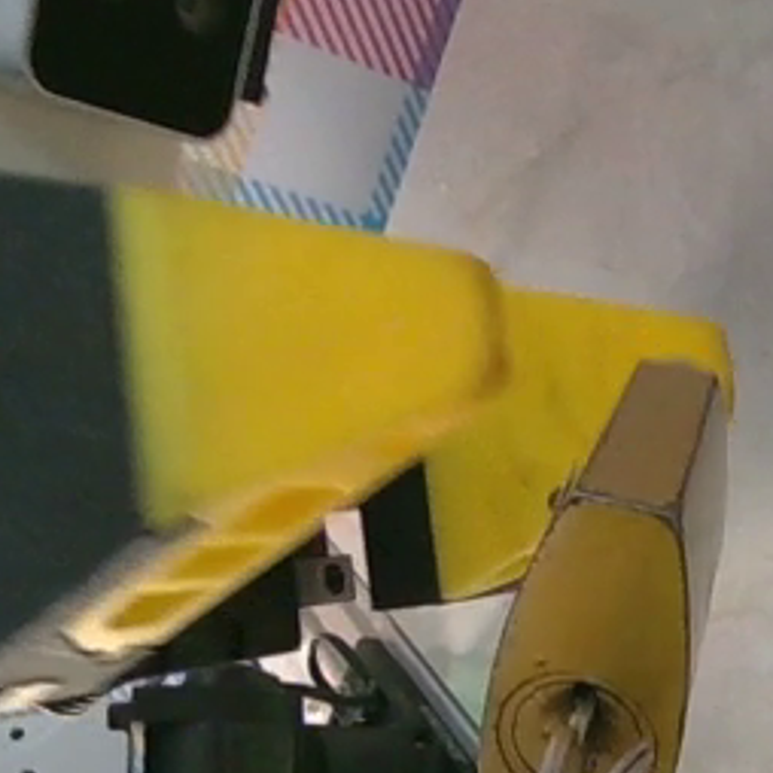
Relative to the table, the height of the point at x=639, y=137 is 0.0 cm.
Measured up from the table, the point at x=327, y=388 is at 25.5 cm.
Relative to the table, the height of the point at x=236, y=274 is 26.5 cm.
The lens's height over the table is 30.4 cm.
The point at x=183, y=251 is 27.0 cm above the table.
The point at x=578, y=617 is 24.3 cm above the table.
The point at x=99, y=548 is 27.1 cm above the table.
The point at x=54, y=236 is 28.0 cm above the table.
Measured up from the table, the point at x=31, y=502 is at 27.6 cm.
